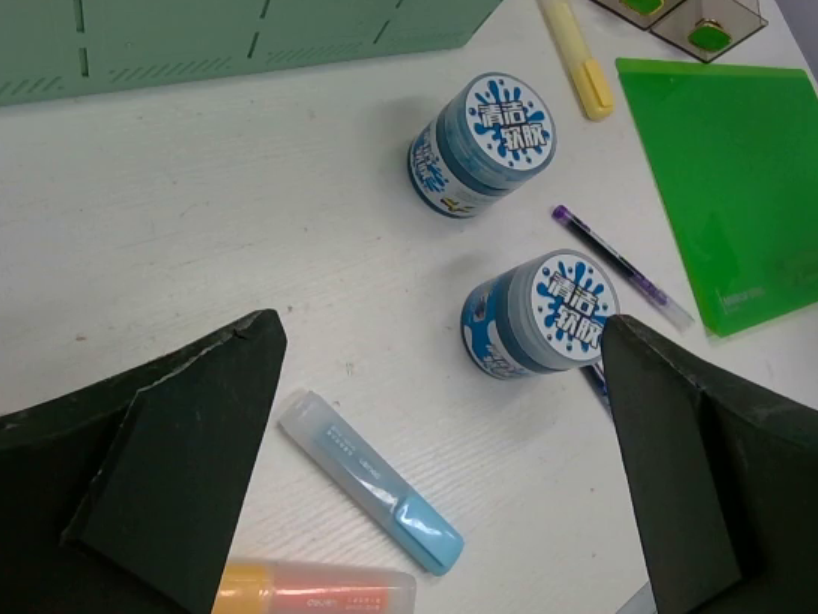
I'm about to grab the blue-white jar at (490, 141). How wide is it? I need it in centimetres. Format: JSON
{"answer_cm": 5.9}
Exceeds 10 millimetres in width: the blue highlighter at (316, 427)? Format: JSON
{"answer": true}
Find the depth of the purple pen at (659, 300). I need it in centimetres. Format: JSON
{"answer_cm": 44.3}
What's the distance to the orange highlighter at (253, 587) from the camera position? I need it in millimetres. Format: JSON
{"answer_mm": 254}
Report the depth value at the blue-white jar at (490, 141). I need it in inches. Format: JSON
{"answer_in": 12.6}
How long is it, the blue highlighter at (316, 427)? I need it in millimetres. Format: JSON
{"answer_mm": 115}
